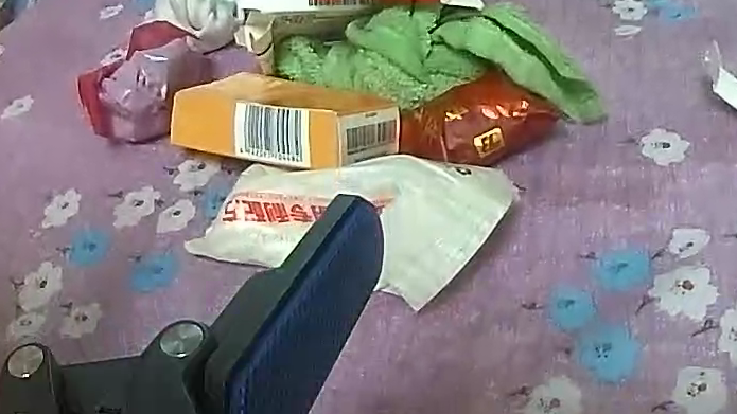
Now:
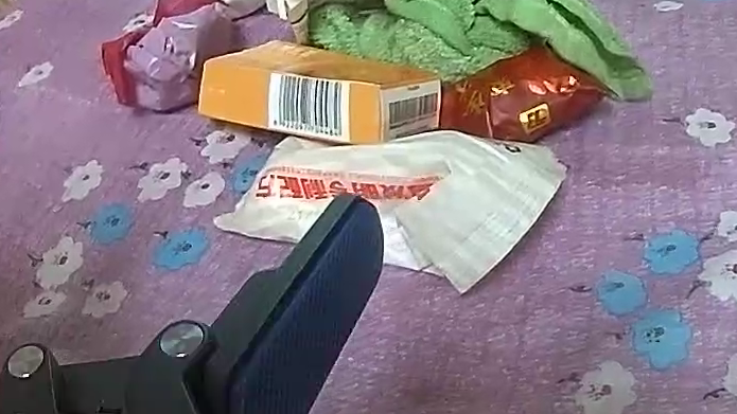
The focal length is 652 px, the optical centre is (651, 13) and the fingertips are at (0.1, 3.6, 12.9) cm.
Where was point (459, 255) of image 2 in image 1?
[412, 275]
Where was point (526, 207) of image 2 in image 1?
[476, 227]
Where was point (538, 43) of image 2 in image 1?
[493, 69]
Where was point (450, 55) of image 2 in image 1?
[407, 83]
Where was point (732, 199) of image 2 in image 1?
[685, 217]
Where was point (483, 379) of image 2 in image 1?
[435, 394]
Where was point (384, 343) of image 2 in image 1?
[343, 361]
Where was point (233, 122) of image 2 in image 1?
[203, 151]
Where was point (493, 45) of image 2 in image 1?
[449, 72]
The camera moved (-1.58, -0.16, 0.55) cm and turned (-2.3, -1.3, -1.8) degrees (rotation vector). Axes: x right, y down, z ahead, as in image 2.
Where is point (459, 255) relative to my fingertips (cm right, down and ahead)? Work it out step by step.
In image 1: (412, 275)
Lens distortion: too large to triangulate
Depth ≈ 19.3 cm
Right of the camera ≈ -6.2 cm
Down from the camera ≈ 7.8 cm
From the fingertips = (right, down, depth) − fingertips = (-6.2, 7.8, 19.3) − (0.1, 3.6, 12.9) = (-6.3, 4.2, 6.4) cm
Between the fingers? no
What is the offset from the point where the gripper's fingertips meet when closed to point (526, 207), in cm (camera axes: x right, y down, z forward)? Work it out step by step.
In image 1: (476, 227)
Lens distortion: too large to triangulate
Depth ≈ 20.4 cm
Right of the camera ≈ -4.1 cm
Down from the camera ≈ 6.3 cm
From the fingertips = (right, down, depth) − fingertips = (-4.1, 6.3, 20.4) − (0.1, 3.6, 12.9) = (-4.2, 2.7, 7.5) cm
Between the fingers? no
